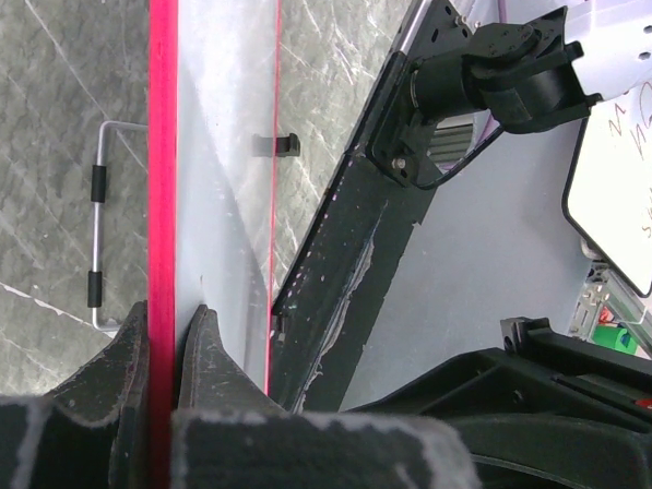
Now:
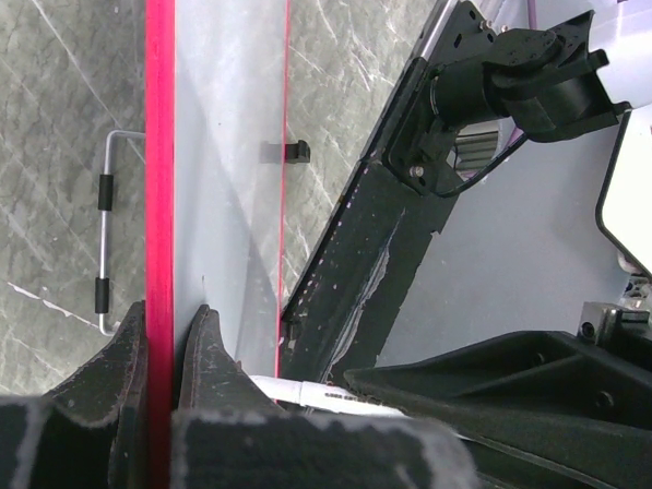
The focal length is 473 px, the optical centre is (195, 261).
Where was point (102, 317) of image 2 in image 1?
[94, 311]
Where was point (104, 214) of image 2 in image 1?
[97, 206]
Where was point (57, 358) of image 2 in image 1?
[50, 358]
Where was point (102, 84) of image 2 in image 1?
[90, 76]
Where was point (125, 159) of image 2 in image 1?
[114, 153]
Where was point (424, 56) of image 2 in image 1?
[403, 50]
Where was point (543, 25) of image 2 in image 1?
[515, 21]
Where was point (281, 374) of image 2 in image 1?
[271, 366]
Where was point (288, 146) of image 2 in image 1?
[279, 139]
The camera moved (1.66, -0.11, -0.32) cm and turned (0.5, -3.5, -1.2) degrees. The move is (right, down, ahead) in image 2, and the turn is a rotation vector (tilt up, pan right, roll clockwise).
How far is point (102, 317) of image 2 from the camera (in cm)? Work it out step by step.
In image 1: (94, 311)
Lens distortion: small
Corrected for the turn = (94, 311) rotated by (-0.5, 3.5, 1.2) degrees = (123, 313)
Parallax in x = 123 - 102 = 21 px
Pixels from centre = 123 - 195 = -72 px
Depth = (focal length * move right - pixels from centre * move ahead) / parallax = (473 * 1.66 - (-72) * (-0.32)) / 21 = (785.18 - 23.04) / 21 = 762.14 / 21 = 36.3 cm
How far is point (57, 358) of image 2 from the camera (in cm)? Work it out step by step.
In image 1: (50, 358)
Lens distortion: small
Corrected for the turn = (50, 358) rotated by (-0.5, 3.5, 1.2) degrees = (79, 358)
Parallax in x = 79 - 57 = 22 px
Pixels from centre = 79 - 195 = -116 px
Depth = (focal length * move right - pixels from centre * move ahead) / parallax = (473 * 1.66 - (-116) * (-0.32)) / 22 = (785.18 - 37.12) / 22 = 748.06 / 22 = 34.0 cm
